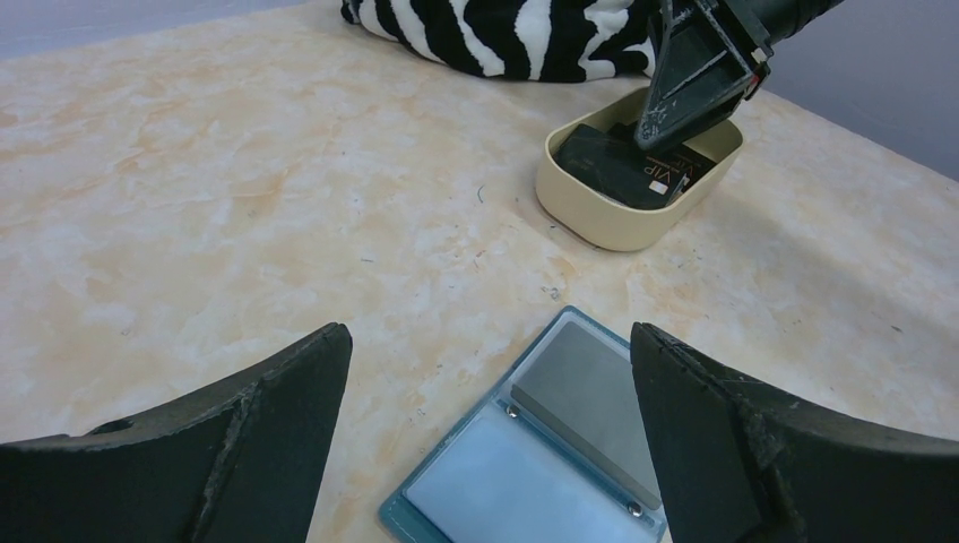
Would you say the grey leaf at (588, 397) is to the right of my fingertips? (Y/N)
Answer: Y
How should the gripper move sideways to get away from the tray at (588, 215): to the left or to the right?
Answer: left
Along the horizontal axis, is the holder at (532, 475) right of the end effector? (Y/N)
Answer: Y
